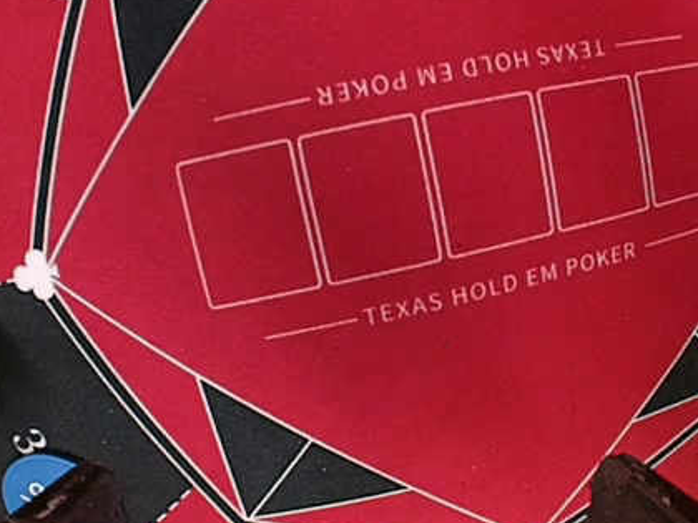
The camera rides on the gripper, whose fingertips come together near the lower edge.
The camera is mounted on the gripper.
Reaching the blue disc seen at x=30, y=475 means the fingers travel 4.6 inches left, 2.8 inches down and 1.9 inches forward.
